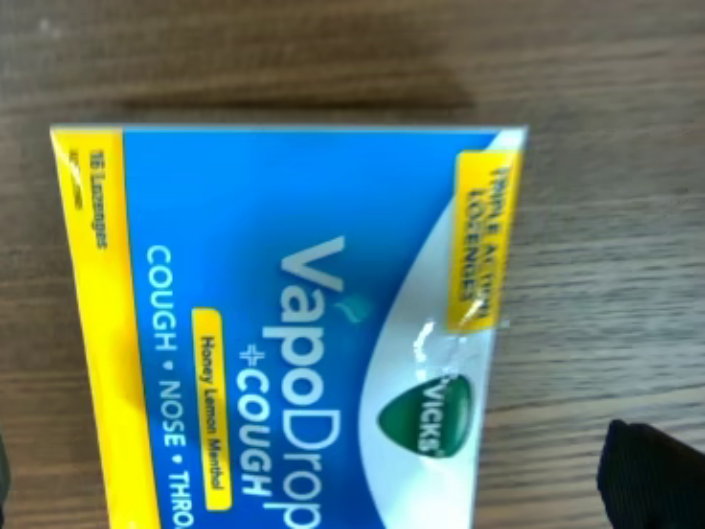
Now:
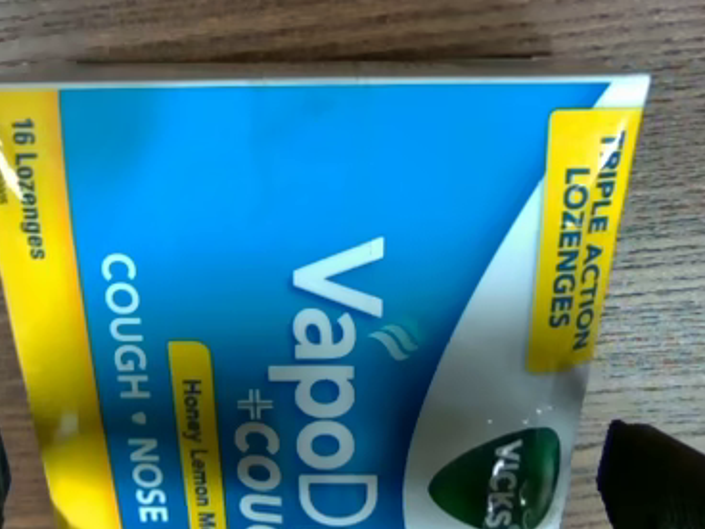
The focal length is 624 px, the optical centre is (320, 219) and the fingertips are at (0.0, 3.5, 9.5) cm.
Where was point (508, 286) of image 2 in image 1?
[431, 271]
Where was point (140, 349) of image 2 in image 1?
[171, 314]
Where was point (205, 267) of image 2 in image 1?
[220, 255]
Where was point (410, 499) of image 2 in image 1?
[364, 429]
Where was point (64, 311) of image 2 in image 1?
[118, 286]
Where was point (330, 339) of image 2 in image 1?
[306, 307]
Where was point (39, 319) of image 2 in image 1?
[99, 291]
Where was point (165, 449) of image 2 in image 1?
[186, 389]
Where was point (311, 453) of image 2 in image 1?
[292, 392]
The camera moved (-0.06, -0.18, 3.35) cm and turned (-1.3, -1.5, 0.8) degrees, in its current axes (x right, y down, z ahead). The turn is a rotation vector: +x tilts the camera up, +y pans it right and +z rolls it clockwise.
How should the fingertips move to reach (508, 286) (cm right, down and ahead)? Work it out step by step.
In image 1: (431, 271)
Lens distortion: small
With the camera's turn undone = (431, 271) rotated by (1.3, 1.5, -0.8) degrees = (448, 255)
Disparity in x = 448 − 508 = -60 px
Pixels from centre = 448 − 320 = 128 px
Depth = (focal length × move right − pixels from centre × move ahead) / disparity = (624 × (-0.06) − 128 × 3.35) / (-60) = (-37.44 − 428.8) / (-60) = -466.24 / (-60) = 7.8 cm
Right of the camera = (x − centre x) × depth / focal length = (508 − 320) × 7.8 / 624 = 2.3 cm
Down from the camera = (y − centre y) × depth / focal length = (286 − 219) × 7.8 / 624 = 0.8 cm
From the fingertips = (right, down, depth) − fingertips = (2.3, 0.8, 7.8) − (0.0, 3.5, 9.5) = (2.3, -2.7, -1.7) cm
Between the fingers? no
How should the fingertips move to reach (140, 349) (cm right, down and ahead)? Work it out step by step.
In image 1: (171, 314)
Lens distortion: small
With the camera's turn undone = (171, 314) rotated by (1.3, 1.5, -0.8) degrees = (190, 301)
Disparity in x = 190 − 140 = 50 px
Pixels from centre = 190 − 320 = -130 px
Depth = (focal length × move right − pixels from centre × move ahead) / disparity = (624 × (-0.06) − (-130) × 3.35) / 50 = (-37.44 − (-435.5)) / 50 = 398.06 / 50 = 8.0 cm
Right of the camera = (x − centre x) × depth / focal length = (140 − 320) × 8.0 / 624 = -2.3 cm
Down from the camera = (y − centre y) × depth / focal length = (349 − 219) × 8.0 / 624 = 1.7 cm
From the fingertips = (right, down, depth) − fingertips = (-2.3, 1.7, 8.0) − (0.0, 3.5, 9.5) = (-2.3, -1.8, -1.5) cm
Between the fingers? no
